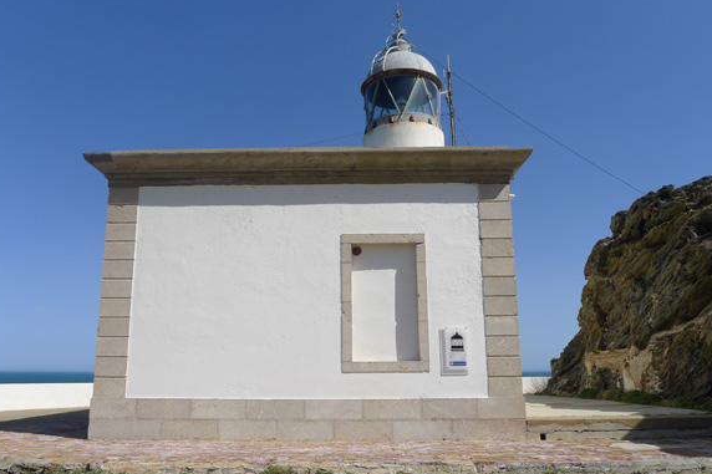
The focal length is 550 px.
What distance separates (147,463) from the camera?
576 centimetres

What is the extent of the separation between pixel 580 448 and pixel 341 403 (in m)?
3.10

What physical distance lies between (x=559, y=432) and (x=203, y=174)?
644 centimetres

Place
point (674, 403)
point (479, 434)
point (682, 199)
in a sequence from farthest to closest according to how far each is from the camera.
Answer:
point (682, 199), point (674, 403), point (479, 434)

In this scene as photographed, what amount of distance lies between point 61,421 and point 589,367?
13.8 m

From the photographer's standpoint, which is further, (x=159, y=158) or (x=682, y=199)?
(x=682, y=199)

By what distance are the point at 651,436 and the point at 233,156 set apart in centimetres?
721

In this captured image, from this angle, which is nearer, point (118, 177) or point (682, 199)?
point (118, 177)

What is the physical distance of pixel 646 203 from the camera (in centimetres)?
1680

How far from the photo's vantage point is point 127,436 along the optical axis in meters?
7.62

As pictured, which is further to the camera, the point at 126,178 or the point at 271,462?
the point at 126,178

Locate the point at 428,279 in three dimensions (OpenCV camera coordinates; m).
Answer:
(1.06, 0.62, 8.12)

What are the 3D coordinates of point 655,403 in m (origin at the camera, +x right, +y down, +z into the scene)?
(6.17, 3.44, 11.51)

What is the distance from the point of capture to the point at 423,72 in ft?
42.2

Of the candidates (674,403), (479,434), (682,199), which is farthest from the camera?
(682,199)

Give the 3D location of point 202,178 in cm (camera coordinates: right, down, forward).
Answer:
(-237, -90, 846)

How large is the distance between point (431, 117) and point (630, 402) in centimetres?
771

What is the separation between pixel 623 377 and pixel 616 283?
380 cm

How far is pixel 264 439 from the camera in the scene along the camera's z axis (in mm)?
7587

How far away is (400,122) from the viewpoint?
494 inches

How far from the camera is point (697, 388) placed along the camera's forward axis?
10926mm

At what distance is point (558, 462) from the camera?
5.82 m

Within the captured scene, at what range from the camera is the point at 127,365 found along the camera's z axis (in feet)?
25.8
